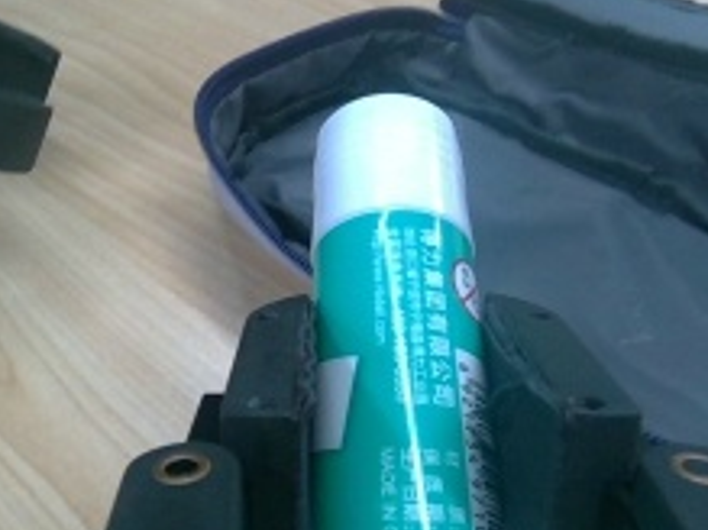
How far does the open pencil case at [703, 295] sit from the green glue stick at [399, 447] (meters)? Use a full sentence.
distance from the green glue stick at [399, 447] to the open pencil case at [703, 295] is roughly 0.155 meters
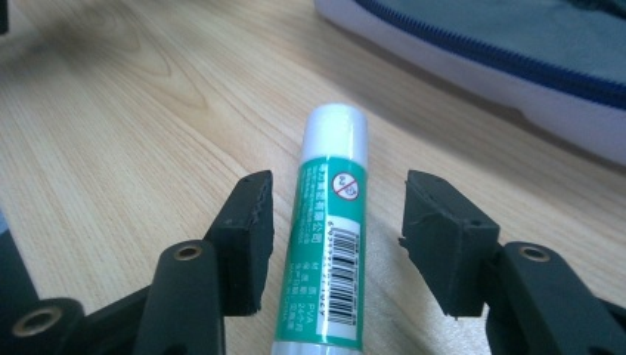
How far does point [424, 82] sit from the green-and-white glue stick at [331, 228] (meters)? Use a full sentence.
distance from the green-and-white glue stick at [331, 228] to point [424, 82] is roughly 0.102 meters
